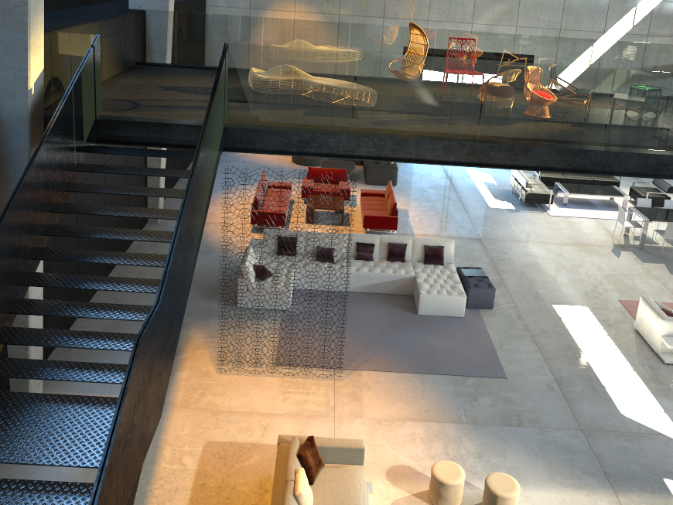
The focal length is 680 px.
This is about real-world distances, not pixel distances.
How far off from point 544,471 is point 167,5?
1117cm

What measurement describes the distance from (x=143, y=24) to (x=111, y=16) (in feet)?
53.5

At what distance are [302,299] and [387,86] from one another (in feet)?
19.0

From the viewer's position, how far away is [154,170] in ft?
28.4

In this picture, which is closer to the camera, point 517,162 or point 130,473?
point 130,473

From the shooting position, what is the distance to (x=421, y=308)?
41.4 ft

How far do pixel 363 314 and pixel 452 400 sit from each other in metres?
2.70

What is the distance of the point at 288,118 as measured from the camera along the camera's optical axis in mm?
16019

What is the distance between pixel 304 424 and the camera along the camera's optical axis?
968 centimetres

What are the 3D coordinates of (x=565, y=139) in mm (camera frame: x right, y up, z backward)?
(3833, 1876, -11174)

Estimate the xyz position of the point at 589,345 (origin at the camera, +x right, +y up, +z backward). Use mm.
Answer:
(4388, -1579, -12110)

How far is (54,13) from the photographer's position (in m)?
11.9

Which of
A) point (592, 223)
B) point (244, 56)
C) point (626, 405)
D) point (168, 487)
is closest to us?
point (168, 487)

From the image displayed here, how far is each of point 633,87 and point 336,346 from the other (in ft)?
23.0

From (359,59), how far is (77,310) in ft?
65.8

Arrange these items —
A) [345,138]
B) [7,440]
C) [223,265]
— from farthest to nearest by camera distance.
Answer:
[223,265], [345,138], [7,440]

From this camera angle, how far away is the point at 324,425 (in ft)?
31.8

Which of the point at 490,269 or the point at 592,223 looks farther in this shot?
the point at 592,223

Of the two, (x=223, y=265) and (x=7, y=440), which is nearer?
(x=7, y=440)

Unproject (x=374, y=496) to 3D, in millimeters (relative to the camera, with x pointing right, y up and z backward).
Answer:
(447, -2856, -8589)

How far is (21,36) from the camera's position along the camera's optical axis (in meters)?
7.58

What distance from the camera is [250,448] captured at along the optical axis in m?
9.18

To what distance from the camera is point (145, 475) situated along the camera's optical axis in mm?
8633
